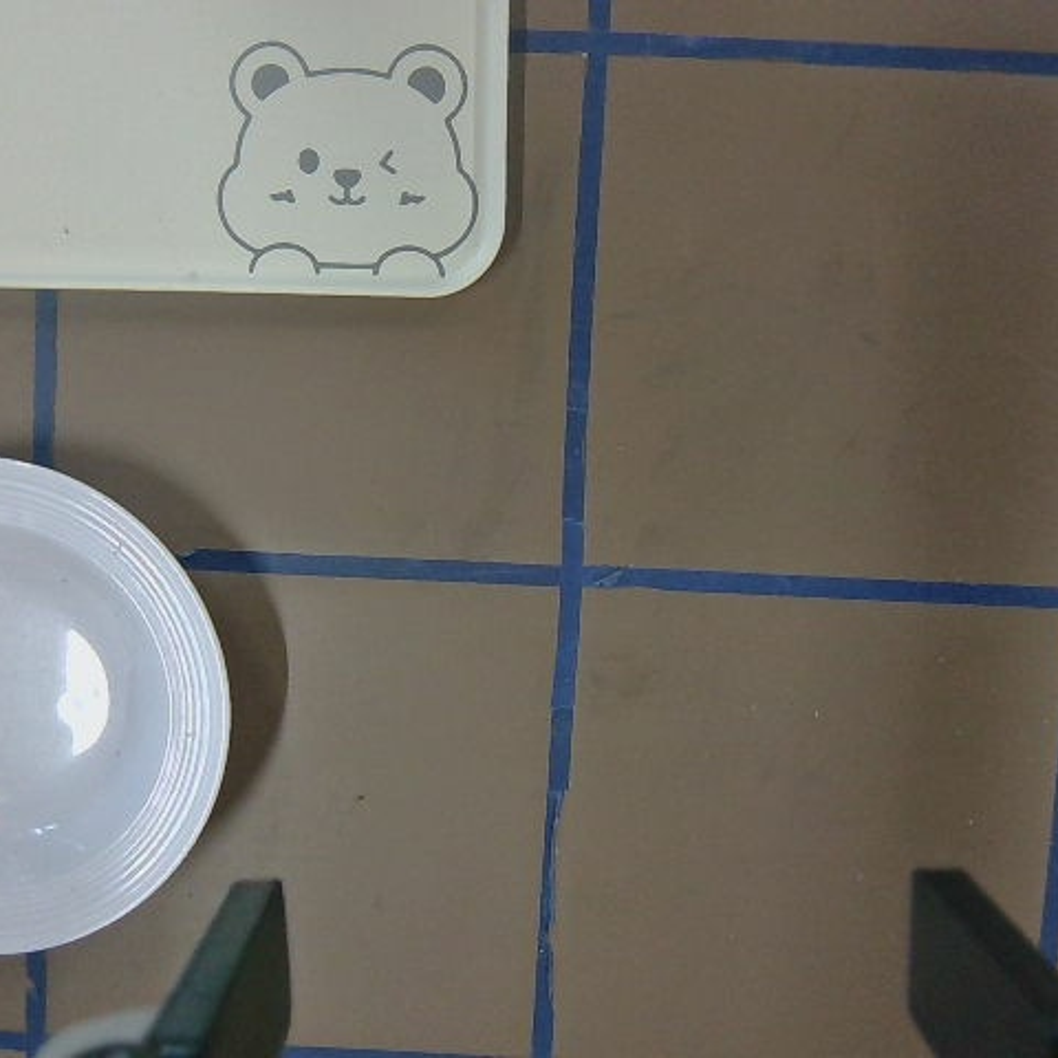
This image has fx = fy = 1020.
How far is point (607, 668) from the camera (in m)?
0.479
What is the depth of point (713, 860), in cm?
48.6
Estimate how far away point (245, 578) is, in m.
0.476
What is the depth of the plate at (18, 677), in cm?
46.2
